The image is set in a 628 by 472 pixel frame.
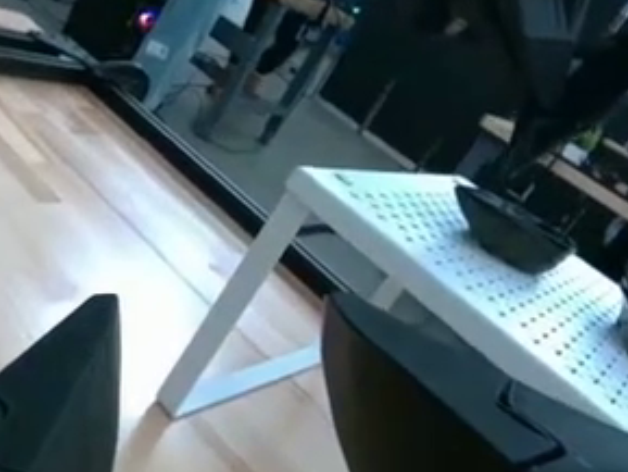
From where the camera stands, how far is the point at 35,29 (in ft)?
2.519

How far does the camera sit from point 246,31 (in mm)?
3586

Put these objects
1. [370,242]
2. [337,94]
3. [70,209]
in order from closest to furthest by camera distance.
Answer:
[370,242] < [70,209] < [337,94]

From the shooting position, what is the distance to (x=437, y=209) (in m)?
0.394

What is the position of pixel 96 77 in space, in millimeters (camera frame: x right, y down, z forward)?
(-229, -168, 718)

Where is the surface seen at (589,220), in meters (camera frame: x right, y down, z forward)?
(1.094, -0.067, 3.158)

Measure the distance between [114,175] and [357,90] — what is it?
14.583 ft

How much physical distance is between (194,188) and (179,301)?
206mm

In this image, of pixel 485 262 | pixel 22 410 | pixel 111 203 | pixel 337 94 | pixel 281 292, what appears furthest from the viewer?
pixel 337 94

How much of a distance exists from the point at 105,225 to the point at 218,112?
3271 millimetres

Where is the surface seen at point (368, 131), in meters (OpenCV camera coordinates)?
(0.341, -0.712, 4.959)

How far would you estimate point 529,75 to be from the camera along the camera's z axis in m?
0.371

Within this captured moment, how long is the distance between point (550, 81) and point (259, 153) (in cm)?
357.5

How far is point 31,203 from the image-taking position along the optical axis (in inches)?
18.46

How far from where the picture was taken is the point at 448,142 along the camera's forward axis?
4772 mm

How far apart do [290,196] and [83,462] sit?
257 millimetres

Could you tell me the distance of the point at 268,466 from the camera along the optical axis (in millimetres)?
390

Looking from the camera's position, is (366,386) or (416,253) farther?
(416,253)

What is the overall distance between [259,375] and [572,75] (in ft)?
0.809

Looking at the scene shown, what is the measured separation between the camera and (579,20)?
0.374 meters

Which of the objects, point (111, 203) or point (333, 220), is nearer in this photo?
point (333, 220)

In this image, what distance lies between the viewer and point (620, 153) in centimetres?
314.0
